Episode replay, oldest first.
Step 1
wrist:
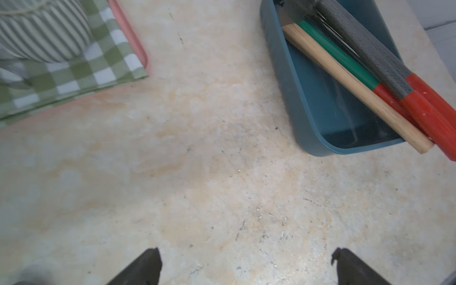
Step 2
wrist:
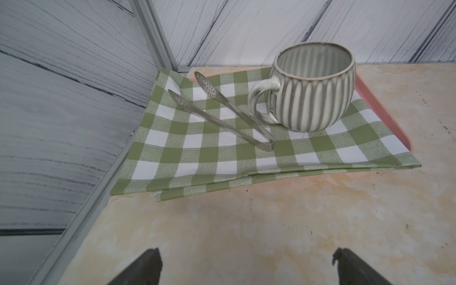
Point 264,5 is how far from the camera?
32.5 centimetres.
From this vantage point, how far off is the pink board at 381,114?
22.4 centimetres.
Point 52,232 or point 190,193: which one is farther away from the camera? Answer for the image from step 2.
Point 52,232.
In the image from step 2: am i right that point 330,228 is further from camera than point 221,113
No.
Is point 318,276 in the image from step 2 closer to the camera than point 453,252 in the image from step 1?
Yes.
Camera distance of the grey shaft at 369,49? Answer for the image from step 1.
28.7 centimetres.
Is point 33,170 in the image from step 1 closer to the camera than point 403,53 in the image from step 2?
Yes.
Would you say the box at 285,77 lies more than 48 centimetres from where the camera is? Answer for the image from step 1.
No.
